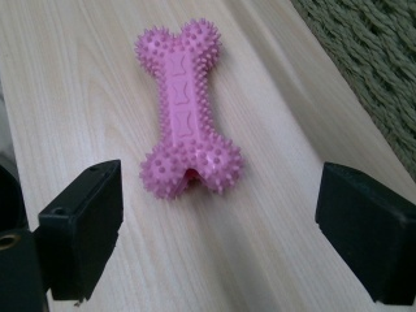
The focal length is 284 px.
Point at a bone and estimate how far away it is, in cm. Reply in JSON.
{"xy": [187, 123], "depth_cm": 16.1}
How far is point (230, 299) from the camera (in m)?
0.153
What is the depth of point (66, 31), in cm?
23.4
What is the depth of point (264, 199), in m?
0.168
